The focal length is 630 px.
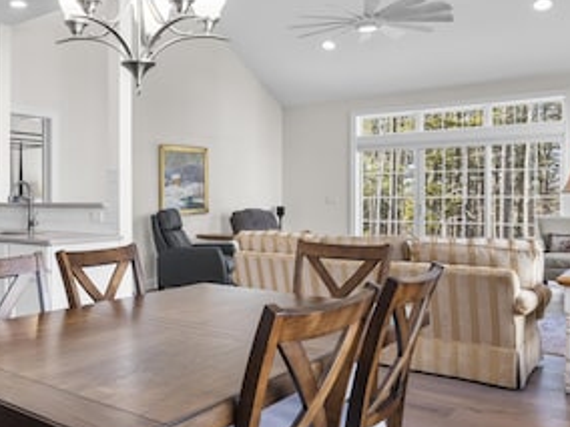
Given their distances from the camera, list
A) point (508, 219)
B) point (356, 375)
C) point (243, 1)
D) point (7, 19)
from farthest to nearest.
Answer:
point (508, 219) → point (243, 1) → point (7, 19) → point (356, 375)

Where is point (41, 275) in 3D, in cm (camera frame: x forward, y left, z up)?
(208, 85, -22)

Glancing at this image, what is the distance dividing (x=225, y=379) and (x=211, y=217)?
7.35 m

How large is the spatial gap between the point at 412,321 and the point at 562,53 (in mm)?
7176

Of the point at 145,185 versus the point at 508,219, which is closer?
the point at 145,185

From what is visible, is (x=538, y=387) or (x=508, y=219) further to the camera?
(x=508, y=219)

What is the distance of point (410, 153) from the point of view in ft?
31.5

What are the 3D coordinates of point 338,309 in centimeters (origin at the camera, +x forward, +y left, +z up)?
(132, -10, -19)

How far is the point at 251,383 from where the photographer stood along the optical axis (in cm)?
117

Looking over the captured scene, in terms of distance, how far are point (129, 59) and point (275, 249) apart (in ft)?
6.97

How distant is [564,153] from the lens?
28.1ft

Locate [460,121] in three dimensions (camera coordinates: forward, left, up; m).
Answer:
(9.29, -2.30, 1.27)

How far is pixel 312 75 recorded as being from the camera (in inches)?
365

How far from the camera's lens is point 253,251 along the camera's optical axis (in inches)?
181

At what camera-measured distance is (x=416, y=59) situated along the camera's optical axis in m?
8.51

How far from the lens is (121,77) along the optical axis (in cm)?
405

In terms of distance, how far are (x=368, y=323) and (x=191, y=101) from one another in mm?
7099

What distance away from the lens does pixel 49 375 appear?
1.31 m

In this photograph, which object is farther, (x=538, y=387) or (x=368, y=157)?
(x=368, y=157)

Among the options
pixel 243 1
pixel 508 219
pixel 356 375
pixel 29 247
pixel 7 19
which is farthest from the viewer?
pixel 508 219

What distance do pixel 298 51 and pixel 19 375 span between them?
7794mm

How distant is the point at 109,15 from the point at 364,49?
4.47m

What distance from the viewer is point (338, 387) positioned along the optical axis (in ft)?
4.80
